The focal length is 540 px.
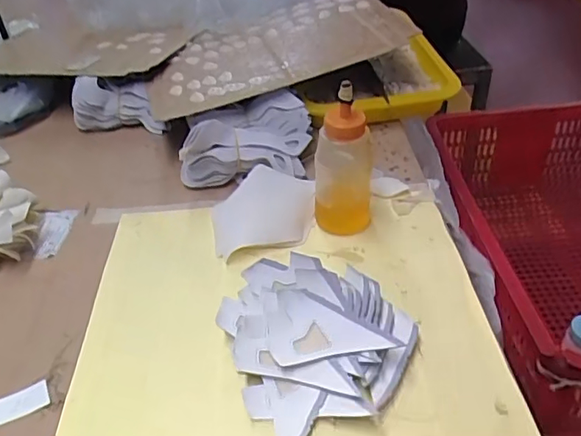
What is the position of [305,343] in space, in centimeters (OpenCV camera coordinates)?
(1.1, 8.8, 38.0)

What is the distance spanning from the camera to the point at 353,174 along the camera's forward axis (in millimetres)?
471

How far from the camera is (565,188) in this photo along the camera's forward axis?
3.890 feet

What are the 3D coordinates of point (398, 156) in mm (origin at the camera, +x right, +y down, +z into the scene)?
(120, -68, 606)

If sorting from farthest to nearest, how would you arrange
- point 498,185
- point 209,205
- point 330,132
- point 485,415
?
point 498,185
point 209,205
point 330,132
point 485,415

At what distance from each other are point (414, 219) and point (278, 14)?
40.1 cm

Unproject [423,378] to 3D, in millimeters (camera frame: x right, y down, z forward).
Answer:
(93, 113, 384)

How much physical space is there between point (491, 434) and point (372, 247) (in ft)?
0.605

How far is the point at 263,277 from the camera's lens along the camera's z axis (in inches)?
16.48

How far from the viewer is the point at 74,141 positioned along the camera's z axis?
655 mm

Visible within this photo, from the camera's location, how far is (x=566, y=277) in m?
0.999

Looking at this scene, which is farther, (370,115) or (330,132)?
(370,115)

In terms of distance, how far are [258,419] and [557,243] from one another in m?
0.891

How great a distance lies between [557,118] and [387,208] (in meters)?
0.774

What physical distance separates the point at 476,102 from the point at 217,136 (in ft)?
3.970

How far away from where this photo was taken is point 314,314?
0.388 meters

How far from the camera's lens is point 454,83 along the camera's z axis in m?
0.642

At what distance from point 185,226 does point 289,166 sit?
4.92 inches

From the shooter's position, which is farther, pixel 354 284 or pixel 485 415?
pixel 354 284

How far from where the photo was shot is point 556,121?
1.140 meters

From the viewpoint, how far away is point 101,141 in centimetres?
64.6

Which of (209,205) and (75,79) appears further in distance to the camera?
(75,79)

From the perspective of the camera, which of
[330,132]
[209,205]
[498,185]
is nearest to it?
[330,132]
